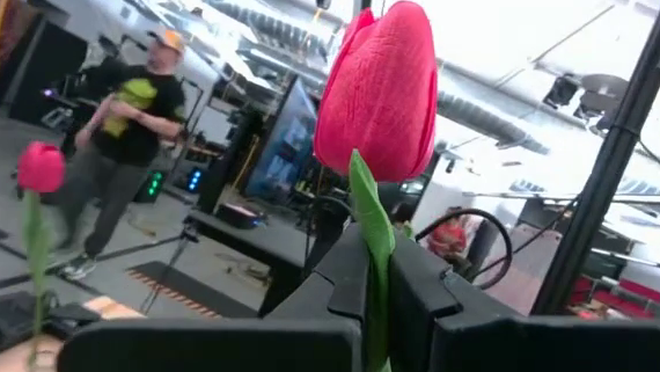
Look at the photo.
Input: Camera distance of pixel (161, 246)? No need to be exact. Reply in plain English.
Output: Estimated at 3.7 m.
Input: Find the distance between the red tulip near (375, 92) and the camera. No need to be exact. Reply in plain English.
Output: Close to 0.1 m.
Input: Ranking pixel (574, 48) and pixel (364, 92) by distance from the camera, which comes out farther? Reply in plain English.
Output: My answer is pixel (574, 48).
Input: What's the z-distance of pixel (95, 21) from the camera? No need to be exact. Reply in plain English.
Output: Its depth is about 4.9 m.
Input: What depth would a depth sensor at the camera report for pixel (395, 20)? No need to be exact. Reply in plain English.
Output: Roughly 0.1 m.
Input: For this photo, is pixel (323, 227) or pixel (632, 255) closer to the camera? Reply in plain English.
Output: Pixel (323, 227), it seems.
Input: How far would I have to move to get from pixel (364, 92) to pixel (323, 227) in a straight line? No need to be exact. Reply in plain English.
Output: 0.5 m or so.
